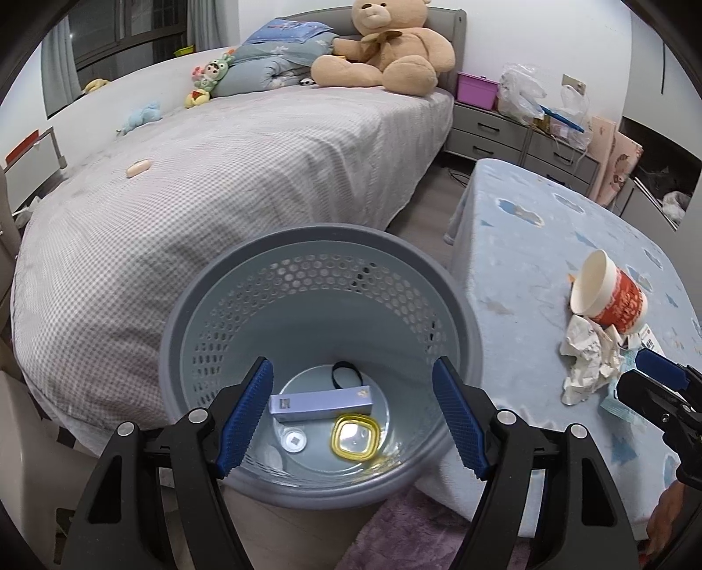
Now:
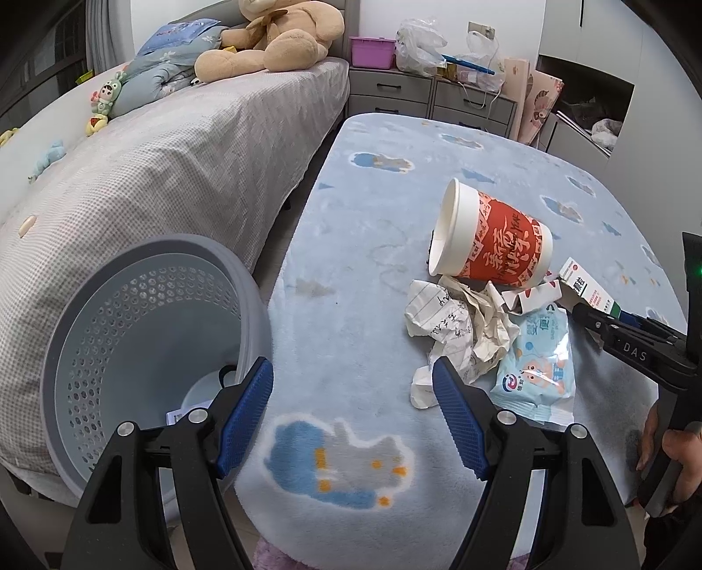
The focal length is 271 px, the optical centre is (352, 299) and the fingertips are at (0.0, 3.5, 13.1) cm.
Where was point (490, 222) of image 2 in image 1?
[621, 285]
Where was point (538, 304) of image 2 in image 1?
[635, 345]
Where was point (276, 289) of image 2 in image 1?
[470, 301]
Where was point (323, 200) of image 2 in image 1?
[489, 236]
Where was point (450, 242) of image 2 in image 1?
[599, 293]
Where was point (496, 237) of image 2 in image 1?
[622, 296]
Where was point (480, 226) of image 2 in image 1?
[616, 286]
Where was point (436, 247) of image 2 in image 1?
[577, 295]
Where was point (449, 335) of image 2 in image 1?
[593, 355]
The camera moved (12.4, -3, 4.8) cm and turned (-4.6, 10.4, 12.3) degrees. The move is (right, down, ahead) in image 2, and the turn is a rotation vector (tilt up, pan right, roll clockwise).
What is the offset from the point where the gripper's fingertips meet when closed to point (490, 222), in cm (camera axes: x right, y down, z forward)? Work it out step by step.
Same point in image 1: (621, 285)
Lens distortion: too large to triangulate
Estimated depth ≈ 14.8 cm
Right of the camera ≈ 8.6 cm
Down from the camera ≈ -4.8 cm
From the fingertips = (right, down, depth) - fingertips = (8.6, -4.8, 14.8) - (0.0, 3.5, 13.1) = (8.6, -8.3, 1.7) cm
Between the fingers? no
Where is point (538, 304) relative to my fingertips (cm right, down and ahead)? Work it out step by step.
Same point in image 1: (635, 345)
Lens distortion: too large to triangulate
Estimated depth ≈ 15.7 cm
Right of the camera ≈ 13.0 cm
Down from the camera ≈ 0.3 cm
From the fingertips = (right, down, depth) - fingertips = (13.0, 0.3, 15.7) - (0.0, 3.5, 13.1) = (13.0, -3.2, 2.6) cm
Between the fingers? no
